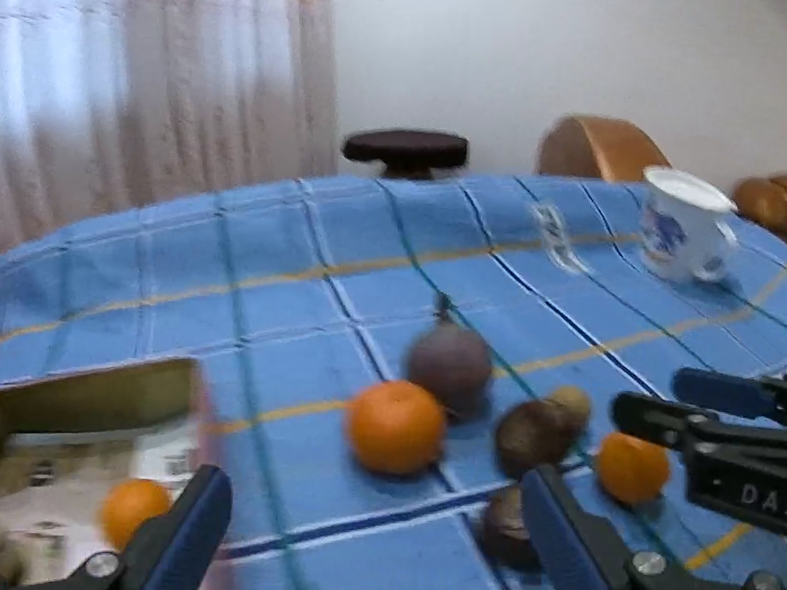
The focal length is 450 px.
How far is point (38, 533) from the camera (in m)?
0.168
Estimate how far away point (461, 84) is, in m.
2.135
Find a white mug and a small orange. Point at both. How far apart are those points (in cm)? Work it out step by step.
White mug: pixel (690, 238), depth ≈ 35.6 cm
Small orange: pixel (393, 419), depth ≈ 19.9 cm
Gap across the image ≈ 33.2 cm
Depth gap = 35.6 − 19.9 = 15.7 cm
Distance = √(gap across the image² + depth gap²) = √(33.2² + 15.7²) = 36.7 cm
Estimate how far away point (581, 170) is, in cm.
131.1
